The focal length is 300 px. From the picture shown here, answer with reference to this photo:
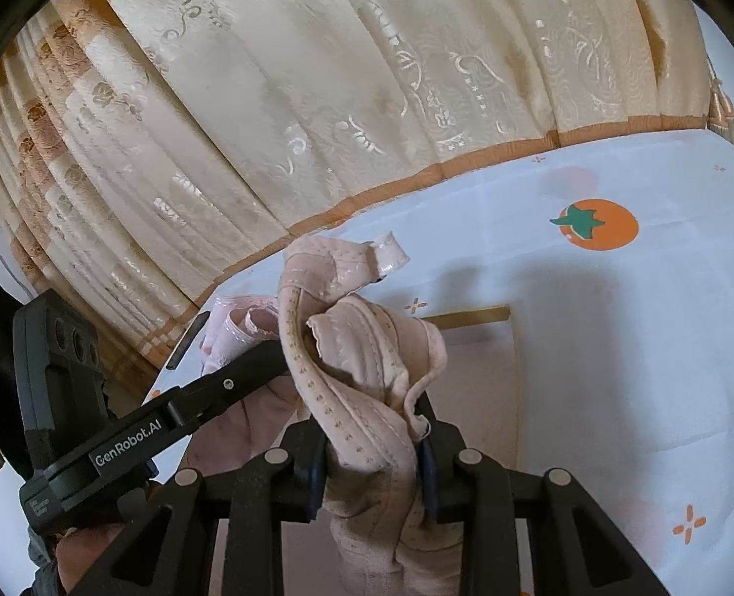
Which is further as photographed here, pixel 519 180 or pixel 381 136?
pixel 381 136

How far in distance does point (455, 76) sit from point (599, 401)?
39.8 cm

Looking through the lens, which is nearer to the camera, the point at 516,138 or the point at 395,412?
the point at 395,412

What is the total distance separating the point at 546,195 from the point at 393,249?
269mm

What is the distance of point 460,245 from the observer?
301 millimetres

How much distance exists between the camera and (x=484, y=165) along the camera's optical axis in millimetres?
402

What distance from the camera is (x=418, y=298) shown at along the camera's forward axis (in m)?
0.279

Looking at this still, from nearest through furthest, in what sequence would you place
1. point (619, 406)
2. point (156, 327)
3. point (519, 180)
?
point (619, 406) < point (519, 180) < point (156, 327)

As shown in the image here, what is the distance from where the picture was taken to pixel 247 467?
0.221 feet

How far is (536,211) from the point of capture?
272mm

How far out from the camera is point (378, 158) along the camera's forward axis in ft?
1.447

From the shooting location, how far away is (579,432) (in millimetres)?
121

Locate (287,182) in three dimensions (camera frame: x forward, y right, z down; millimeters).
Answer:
(501, -140, -207)

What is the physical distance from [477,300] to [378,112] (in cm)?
32.3

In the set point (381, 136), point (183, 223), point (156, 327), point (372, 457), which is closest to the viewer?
point (372, 457)

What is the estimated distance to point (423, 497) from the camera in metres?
0.074

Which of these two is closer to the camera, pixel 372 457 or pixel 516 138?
pixel 372 457

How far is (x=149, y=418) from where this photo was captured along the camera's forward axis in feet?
0.268

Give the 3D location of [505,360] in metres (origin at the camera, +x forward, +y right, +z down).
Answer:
(0.180, 0.090, 0.039)

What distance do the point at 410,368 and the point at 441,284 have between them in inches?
7.30

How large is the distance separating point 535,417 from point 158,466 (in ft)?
1.565

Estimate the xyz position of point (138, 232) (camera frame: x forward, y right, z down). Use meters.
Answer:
(0.641, -0.619, -0.190)

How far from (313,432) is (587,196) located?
32.7cm
